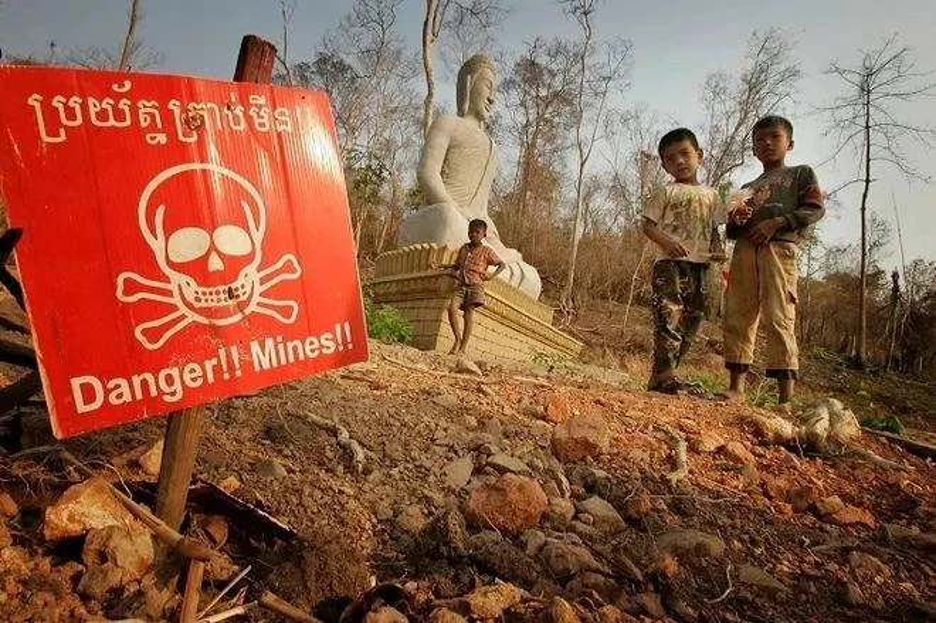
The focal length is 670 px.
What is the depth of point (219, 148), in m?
1.34
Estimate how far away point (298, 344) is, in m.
1.42
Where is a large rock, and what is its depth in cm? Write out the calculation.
Pixel: (84, 511)
Edges: (43, 522), (119, 503)
Apparent span = sqrt((119 - 43)^2 + (522 - 503)^2) = 78 px
Physical span ≈ 15.2 cm
Depth = focal length * physical span / apparent span = 670 * 15.2 / 78 = 130.6 cm
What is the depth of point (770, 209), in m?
2.98
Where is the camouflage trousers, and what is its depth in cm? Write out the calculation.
Pixel: (675, 311)
Edges: (664, 379), (684, 261)
Apparent span = sqrt((684 - 664)^2 + (379 - 261)^2) = 120 px
Physical span ≈ 56.0 cm
Depth = focal length * physical span / apparent span = 670 * 56.0 / 120 = 312.7 cm
